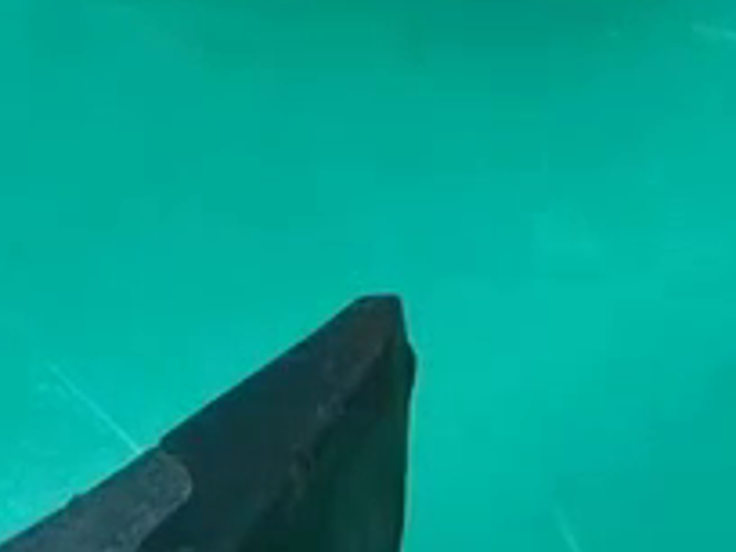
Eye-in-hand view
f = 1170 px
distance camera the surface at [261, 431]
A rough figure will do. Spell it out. Eight centimetres
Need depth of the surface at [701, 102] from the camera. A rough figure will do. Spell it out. Twenty-four centimetres
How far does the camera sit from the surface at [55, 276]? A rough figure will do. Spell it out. Nineteen centimetres
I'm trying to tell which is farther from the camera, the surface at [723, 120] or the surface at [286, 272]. The surface at [723, 120]
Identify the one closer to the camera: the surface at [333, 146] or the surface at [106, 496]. The surface at [106, 496]
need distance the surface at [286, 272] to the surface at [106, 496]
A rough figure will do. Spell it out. Thirteen centimetres
